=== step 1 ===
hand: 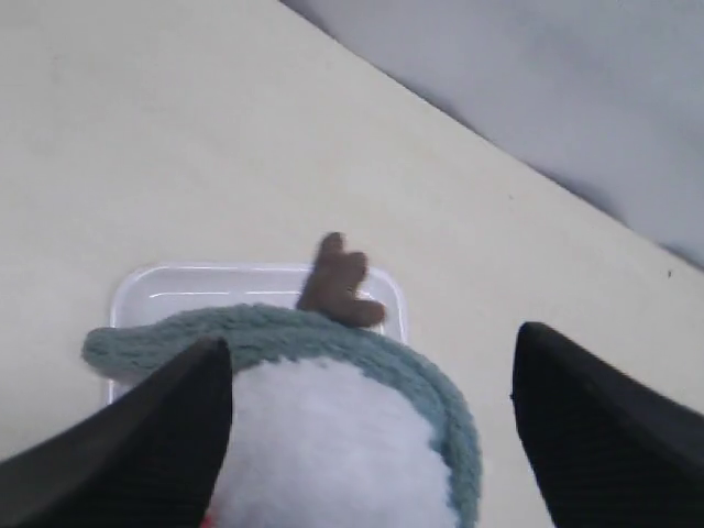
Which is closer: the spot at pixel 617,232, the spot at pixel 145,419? spot at pixel 145,419
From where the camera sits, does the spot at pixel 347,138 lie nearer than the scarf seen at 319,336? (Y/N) N
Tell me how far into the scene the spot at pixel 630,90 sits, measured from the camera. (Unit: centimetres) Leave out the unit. 40
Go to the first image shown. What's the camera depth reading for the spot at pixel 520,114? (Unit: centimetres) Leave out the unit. 46
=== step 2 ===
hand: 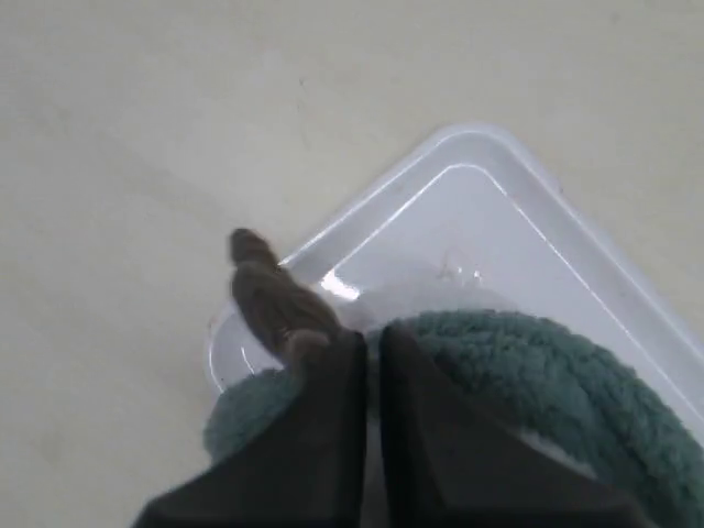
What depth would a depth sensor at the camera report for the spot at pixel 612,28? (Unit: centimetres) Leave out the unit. 26
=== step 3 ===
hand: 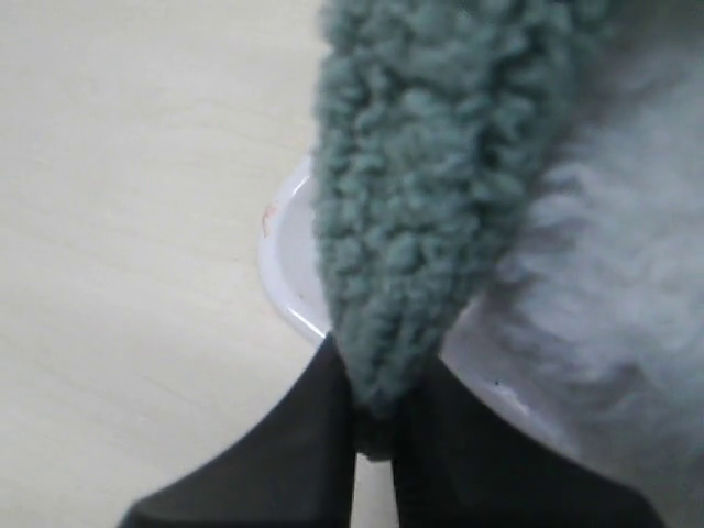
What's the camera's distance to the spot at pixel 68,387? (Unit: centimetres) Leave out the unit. 18
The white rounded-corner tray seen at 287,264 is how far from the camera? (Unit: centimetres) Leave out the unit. 17
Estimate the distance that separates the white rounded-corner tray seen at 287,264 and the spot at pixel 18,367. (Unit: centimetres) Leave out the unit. 10
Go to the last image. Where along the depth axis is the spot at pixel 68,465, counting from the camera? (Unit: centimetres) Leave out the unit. 17
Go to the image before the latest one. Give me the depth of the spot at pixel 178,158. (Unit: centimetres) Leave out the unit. 29
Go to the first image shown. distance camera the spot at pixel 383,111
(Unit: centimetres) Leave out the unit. 46
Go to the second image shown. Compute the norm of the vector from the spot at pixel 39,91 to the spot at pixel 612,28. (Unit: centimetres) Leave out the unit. 30
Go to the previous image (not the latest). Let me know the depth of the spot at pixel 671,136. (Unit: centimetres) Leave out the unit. 25
